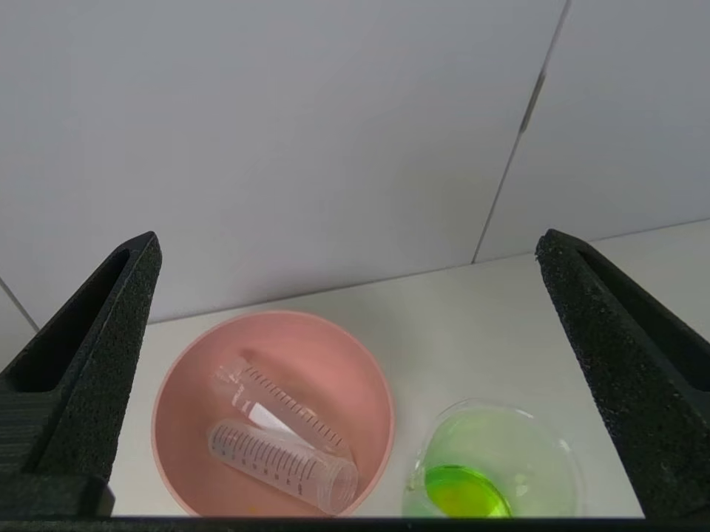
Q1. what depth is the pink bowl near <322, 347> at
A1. 34.9 cm.

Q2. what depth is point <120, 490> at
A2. 33.3 cm.

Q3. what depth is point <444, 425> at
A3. 27.2 cm.

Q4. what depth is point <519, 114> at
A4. 35.6 cm.

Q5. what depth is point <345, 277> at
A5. 44.4 cm.

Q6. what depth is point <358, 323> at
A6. 43.3 cm.

